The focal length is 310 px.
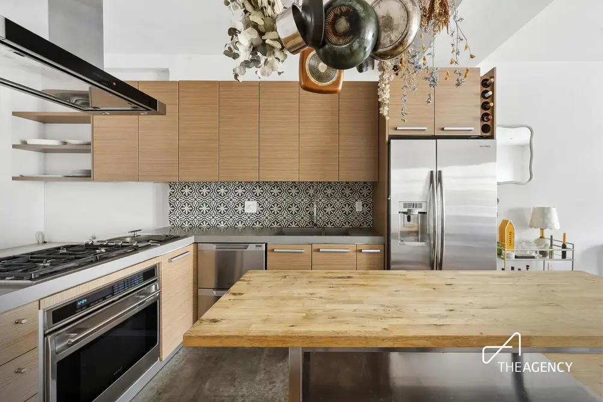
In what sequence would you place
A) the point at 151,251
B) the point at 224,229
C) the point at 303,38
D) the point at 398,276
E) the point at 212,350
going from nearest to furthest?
the point at 303,38 < the point at 398,276 < the point at 151,251 < the point at 212,350 < the point at 224,229

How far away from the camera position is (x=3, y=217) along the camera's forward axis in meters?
2.77

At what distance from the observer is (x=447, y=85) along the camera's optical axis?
282 centimetres

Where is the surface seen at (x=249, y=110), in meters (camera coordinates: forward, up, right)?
(3.12, 0.91, -0.52)

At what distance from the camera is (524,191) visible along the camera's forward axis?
3398 millimetres

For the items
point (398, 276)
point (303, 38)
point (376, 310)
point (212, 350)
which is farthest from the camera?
point (212, 350)

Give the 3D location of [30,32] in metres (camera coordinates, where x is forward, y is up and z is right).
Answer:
(1.20, 0.65, -1.04)

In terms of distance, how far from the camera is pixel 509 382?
1.25m

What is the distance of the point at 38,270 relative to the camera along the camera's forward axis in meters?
1.44

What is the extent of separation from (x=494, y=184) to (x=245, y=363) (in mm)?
2585

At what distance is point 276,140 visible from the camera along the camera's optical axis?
3117 millimetres

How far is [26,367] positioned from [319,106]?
2787 mm

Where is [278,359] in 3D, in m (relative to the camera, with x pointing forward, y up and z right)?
(2.60, -1.32, -0.19)

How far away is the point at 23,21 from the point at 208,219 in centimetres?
219

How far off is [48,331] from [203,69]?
276cm

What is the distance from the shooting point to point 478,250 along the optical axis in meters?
2.70

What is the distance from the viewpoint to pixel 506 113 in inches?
134

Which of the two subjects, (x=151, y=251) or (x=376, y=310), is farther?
(x=151, y=251)

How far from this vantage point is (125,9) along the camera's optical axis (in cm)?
250

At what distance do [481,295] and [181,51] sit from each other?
3406mm

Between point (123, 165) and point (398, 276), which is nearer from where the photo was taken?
point (398, 276)

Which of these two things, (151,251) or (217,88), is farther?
(217,88)

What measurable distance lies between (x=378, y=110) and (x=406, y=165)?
28.5 inches
